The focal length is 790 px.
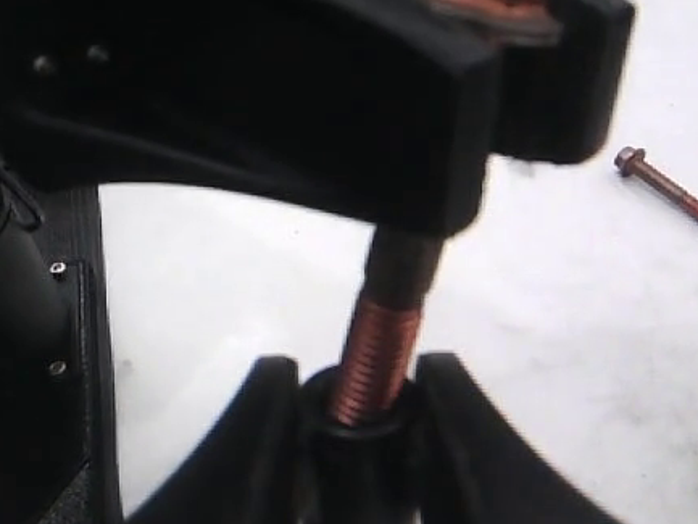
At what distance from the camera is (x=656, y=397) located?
379 millimetres

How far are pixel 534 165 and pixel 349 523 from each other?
413 millimetres

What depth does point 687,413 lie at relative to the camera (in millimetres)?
372

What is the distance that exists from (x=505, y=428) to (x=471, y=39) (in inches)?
1.78

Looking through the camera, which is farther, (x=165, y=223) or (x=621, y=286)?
(x=165, y=223)

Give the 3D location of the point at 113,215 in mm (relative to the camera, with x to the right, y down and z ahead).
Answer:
(-149, -30, 503)

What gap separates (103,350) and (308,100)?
360 mm

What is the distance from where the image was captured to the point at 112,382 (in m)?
0.417

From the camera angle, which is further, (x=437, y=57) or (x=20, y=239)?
(x=20, y=239)

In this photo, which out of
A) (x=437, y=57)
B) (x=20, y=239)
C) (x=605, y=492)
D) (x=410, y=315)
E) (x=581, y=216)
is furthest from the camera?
(x=581, y=216)

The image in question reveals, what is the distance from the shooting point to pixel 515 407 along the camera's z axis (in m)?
0.384

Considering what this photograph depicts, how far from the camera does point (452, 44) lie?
8.3cm

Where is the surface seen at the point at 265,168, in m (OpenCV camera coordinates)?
(-0.012, -0.013, 0.108)

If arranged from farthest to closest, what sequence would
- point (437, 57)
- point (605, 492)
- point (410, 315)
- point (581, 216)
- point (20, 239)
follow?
1. point (581, 216)
2. point (20, 239)
3. point (605, 492)
4. point (410, 315)
5. point (437, 57)

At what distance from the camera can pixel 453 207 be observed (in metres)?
0.091

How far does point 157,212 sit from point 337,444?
0.418 meters

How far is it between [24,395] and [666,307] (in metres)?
0.328

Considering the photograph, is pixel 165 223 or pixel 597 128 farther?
pixel 165 223

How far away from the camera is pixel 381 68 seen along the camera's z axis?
0.289 ft

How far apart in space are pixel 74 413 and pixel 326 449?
324mm

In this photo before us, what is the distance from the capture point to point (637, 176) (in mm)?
479

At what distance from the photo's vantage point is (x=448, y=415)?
0.098 metres

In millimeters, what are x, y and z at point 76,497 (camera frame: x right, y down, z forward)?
(-123, 105, 371)
